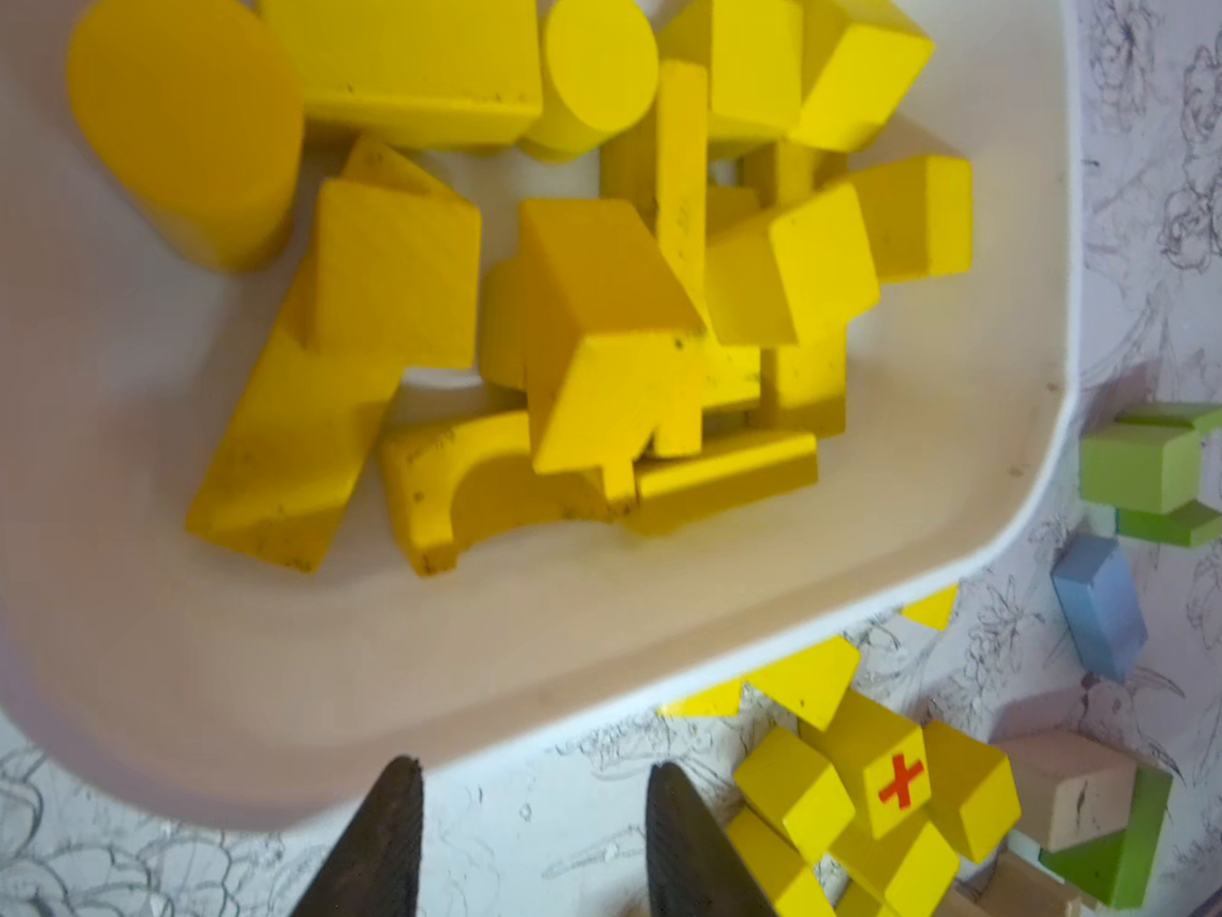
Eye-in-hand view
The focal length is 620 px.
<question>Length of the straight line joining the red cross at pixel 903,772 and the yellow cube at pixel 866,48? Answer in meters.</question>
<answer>Estimated: 0.209 m.</answer>
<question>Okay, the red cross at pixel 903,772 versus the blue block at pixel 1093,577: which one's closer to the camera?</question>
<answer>Looks like the red cross.</answer>
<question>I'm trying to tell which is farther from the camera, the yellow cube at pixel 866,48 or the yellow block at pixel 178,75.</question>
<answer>That's the yellow cube.</answer>
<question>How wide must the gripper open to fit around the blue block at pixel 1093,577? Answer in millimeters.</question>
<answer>Around 34 mm, I'd say.</answer>
